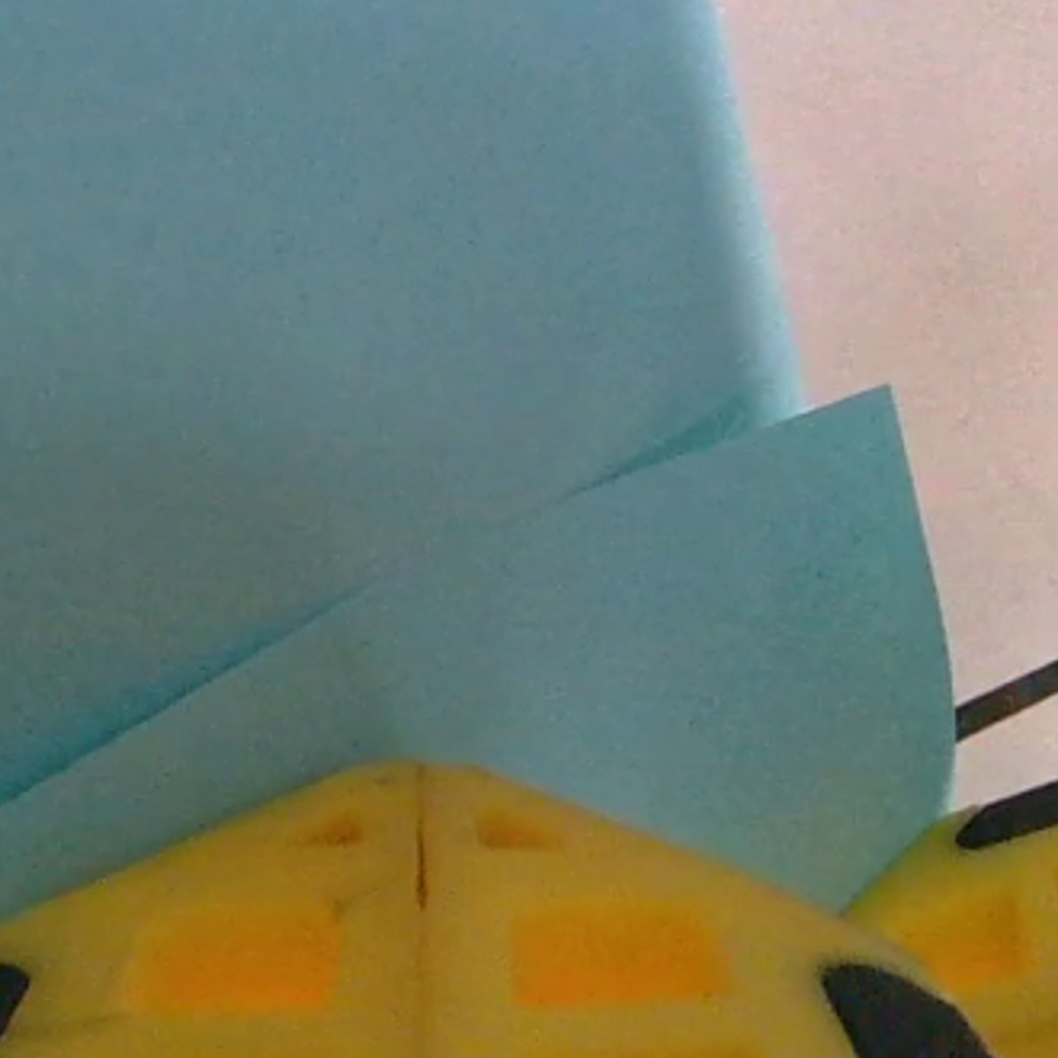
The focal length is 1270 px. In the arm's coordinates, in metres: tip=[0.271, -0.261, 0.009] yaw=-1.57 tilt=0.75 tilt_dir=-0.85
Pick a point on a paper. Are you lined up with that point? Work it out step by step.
Paper: pixel (11, 171)
Where the gripper would land if lowered vertically: (390, 824)
Error right in the image: about -0.029 m
Error up in the image: about 0.047 m
Image right, in the arm's axes = (cos(yaw), sin(yaw)) = (cos(-1.57), sin(-1.57)) = (0.001, -1.000)
Image up, in the arm's axes = (-sin(yaw), cos(yaw)) = (1.000, 0.001)
Move = error right * image right + error up * image up = -0.029 * (0.001, -1.000) + 0.047 * (1.000, 0.001) = (0.047, 0.029) m
Goal = tip + move = (0.271, -0.261) + (0.047, 0.029) = (0.318, -0.232) m
Length of the move = sqrt(0.047^2 + 0.029^2) = 0.055 m
Lined up (within 0.02 m)? 0.055 >= 0.02, so no
